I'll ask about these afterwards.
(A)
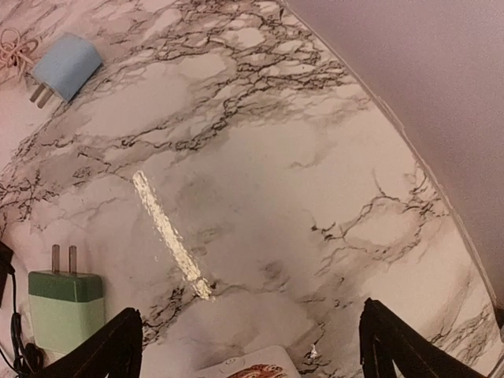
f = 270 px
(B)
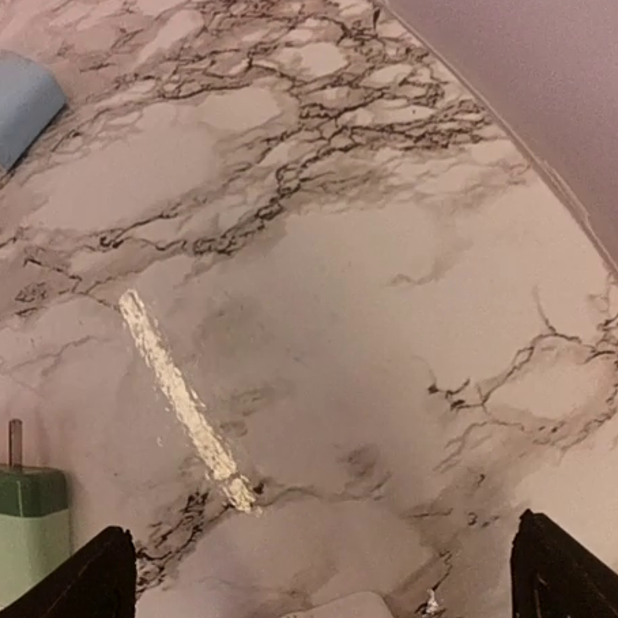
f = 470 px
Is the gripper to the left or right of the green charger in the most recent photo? right
